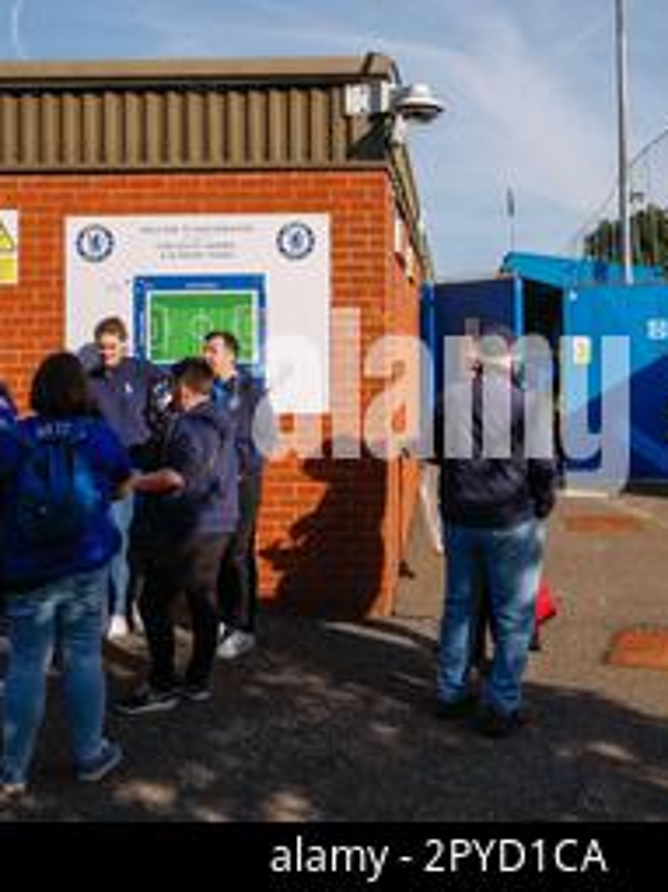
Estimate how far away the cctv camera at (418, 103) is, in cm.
716.4
